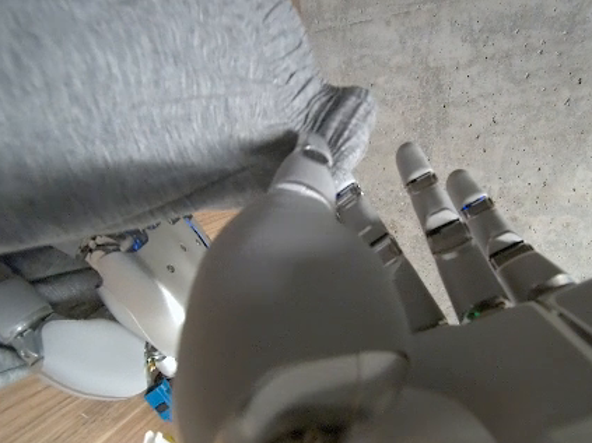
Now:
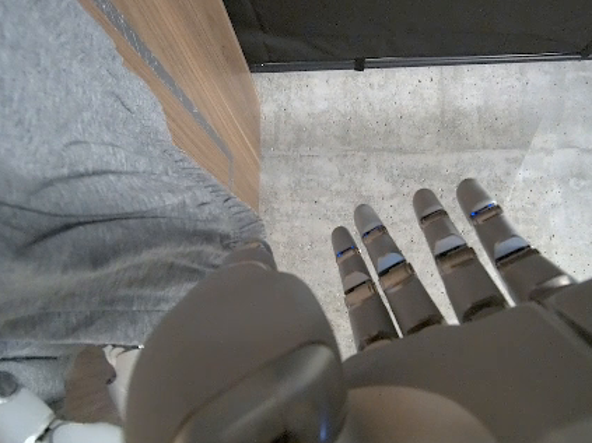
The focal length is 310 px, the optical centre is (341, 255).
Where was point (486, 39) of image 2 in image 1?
out of view
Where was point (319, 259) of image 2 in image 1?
[379, 155]
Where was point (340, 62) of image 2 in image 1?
out of view
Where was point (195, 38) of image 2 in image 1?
out of view
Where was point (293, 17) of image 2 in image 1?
out of view
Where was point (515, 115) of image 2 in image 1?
out of view
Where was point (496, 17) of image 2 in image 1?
out of view
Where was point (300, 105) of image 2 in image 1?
out of view
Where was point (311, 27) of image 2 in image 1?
out of view
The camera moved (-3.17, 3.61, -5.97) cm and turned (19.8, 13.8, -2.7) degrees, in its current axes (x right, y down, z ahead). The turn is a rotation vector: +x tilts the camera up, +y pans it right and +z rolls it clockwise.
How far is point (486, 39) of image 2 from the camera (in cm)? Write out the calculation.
Match in image 1: out of view, so can't triangulate
Depth by eye ~ 69.7 cm
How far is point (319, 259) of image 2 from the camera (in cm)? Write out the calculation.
Match in image 1: (379, 155)
Lens distortion: small, but non-square pixels can throw off triangulation
Depth by eye ~ 82.5 cm
